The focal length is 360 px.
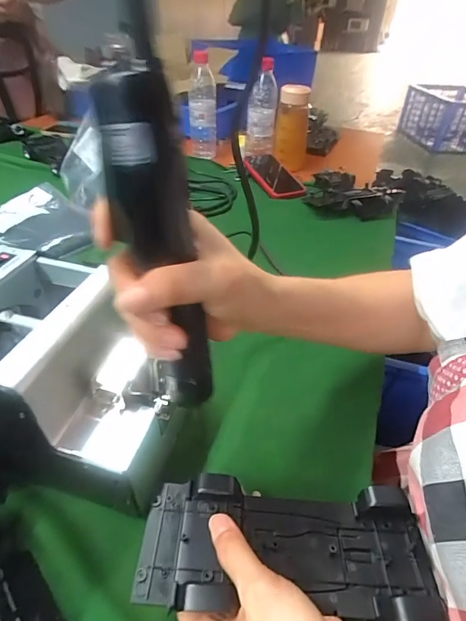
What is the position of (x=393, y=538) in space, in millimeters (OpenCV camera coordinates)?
(116, 164, 263)

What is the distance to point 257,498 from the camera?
0.904 feet

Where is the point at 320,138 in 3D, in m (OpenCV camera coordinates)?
(0.244, -0.476, 0.994)

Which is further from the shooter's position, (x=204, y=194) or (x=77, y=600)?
(x=204, y=194)

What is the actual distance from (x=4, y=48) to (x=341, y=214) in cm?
100.6

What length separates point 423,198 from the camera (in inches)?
69.55

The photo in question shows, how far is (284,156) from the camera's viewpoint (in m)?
0.848

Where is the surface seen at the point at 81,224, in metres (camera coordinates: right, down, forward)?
(-0.257, -0.147, 0.624)

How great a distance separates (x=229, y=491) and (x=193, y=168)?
73.1 cm

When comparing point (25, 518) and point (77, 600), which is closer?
point (77, 600)

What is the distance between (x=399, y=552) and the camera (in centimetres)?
25.6

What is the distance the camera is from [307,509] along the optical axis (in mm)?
272

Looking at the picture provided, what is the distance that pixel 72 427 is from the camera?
0.856ft

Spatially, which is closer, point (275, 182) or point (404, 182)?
point (275, 182)

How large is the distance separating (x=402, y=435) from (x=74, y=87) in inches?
47.35

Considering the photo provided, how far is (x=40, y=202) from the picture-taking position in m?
0.647

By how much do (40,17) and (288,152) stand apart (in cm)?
82.4

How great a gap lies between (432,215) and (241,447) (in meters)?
1.804

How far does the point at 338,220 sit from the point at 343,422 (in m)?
0.418

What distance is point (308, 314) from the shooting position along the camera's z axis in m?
0.277

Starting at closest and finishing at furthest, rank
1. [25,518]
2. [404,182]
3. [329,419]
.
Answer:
[25,518]
[329,419]
[404,182]

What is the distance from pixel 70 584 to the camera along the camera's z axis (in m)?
0.259

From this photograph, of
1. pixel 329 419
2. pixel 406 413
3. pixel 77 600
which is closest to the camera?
pixel 77 600
